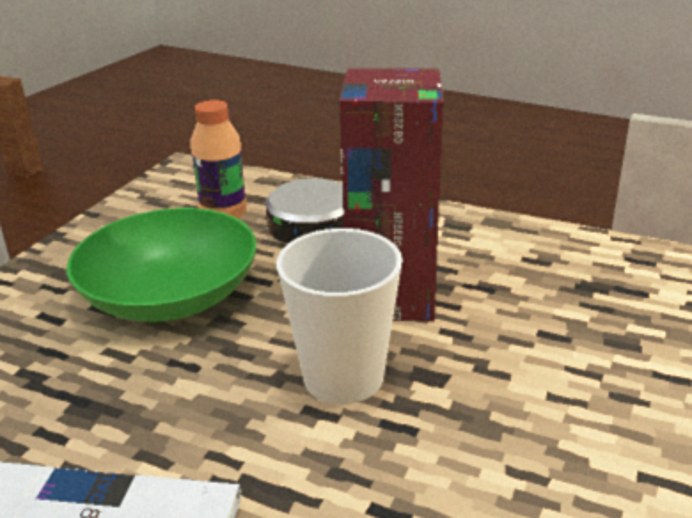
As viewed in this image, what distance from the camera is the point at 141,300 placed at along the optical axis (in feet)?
2.100

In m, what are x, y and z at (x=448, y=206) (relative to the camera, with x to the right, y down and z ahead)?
(0.104, -0.054, 0.773)

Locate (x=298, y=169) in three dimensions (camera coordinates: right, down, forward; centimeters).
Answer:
(-17.8, -34.4, 291.4)

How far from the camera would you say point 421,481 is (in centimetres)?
47.4

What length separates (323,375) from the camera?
1.703ft

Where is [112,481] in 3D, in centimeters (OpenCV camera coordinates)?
(-13.9, 13.2, 46.7)

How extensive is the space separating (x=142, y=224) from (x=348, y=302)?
11.40 inches

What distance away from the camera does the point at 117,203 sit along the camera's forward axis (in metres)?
0.798

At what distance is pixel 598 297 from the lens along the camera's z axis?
24.88 inches

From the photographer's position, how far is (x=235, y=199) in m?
0.751

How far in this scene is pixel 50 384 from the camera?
562 millimetres

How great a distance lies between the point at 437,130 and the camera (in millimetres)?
522

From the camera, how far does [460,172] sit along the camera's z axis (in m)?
2.853
